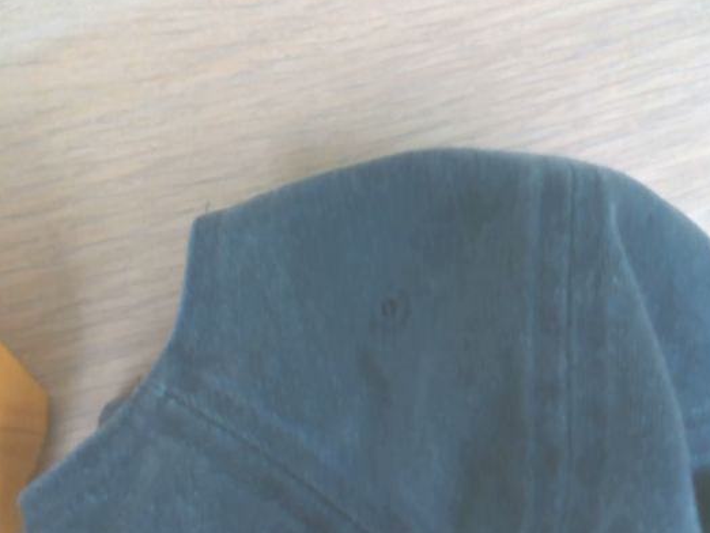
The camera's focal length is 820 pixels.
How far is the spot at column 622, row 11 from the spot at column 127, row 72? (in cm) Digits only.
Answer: 12.6
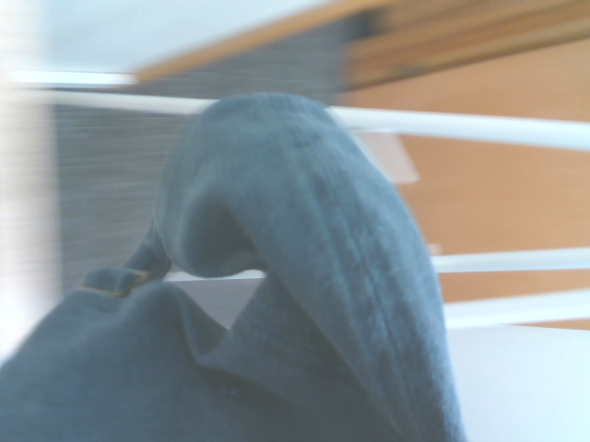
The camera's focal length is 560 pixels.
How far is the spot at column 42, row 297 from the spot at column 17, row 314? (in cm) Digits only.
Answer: 2.1
